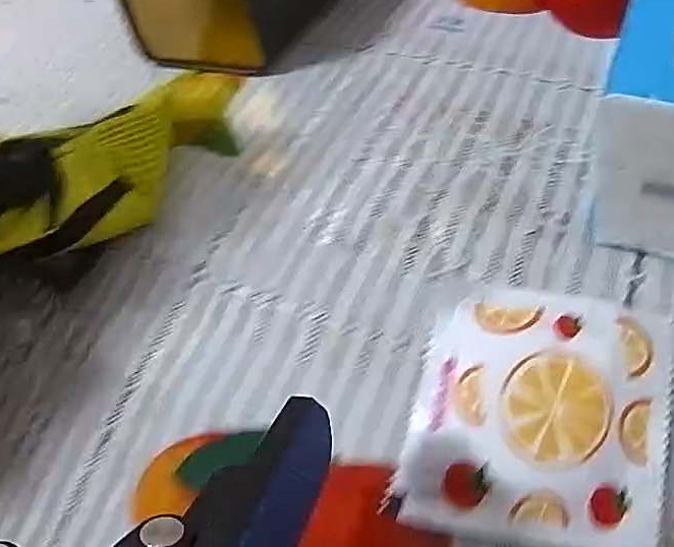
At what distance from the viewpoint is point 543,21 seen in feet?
0.780

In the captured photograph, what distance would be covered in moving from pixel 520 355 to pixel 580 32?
0.152 metres

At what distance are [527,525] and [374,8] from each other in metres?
0.226

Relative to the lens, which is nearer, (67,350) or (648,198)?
(648,198)

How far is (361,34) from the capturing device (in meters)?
0.256

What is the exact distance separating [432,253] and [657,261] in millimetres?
64

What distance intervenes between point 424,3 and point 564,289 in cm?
16.4

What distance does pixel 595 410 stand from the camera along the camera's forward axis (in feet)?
0.456

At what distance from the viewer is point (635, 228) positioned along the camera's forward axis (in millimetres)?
155

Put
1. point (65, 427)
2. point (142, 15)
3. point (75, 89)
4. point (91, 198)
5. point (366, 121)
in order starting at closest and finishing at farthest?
point (65, 427), point (91, 198), point (366, 121), point (142, 15), point (75, 89)

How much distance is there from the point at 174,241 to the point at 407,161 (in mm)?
82

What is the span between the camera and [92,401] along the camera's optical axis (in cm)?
17.6

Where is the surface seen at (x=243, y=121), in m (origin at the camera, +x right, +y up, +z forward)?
(-0.038, 0.057, 0.236)

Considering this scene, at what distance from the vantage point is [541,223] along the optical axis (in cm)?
17.5

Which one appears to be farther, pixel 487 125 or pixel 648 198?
pixel 487 125

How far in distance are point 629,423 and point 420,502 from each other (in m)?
0.053

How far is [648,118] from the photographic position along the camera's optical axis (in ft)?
0.412

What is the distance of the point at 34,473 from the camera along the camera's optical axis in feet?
0.546

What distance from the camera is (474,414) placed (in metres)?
0.147

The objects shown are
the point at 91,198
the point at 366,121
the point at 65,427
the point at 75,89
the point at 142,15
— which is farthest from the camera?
the point at 75,89

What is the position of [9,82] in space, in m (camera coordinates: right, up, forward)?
(-0.194, 0.101, 0.313)

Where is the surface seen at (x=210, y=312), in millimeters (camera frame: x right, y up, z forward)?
(-38, -12, 184)

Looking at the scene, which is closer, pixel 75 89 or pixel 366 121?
pixel 366 121
